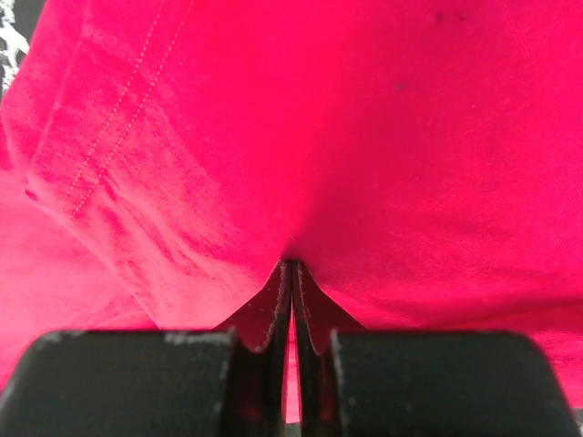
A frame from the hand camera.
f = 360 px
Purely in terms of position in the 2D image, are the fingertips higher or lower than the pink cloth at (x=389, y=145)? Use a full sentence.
In the 2D image, the fingertips appear lower than the pink cloth at (x=389, y=145).

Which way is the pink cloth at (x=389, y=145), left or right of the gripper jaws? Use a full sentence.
To reach the pink cloth, the hand has to go right.

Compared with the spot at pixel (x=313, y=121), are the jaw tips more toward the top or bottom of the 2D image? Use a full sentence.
The jaw tips are closer to the bottom edge than the spot at pixel (x=313, y=121).

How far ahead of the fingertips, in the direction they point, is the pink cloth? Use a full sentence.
The approach depth from the fingertips to the pink cloth is about 8 mm.

